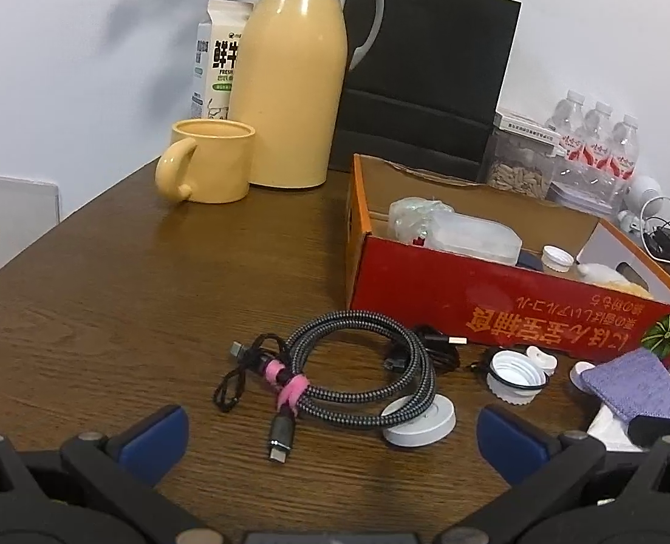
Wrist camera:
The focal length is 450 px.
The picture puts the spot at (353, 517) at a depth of 7 in.
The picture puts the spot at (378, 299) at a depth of 12 in.
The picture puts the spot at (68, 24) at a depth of 27 in.
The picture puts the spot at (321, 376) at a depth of 11 in.
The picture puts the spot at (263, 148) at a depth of 21 in.
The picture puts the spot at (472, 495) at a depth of 8 in.
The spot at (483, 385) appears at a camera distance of 11 in.
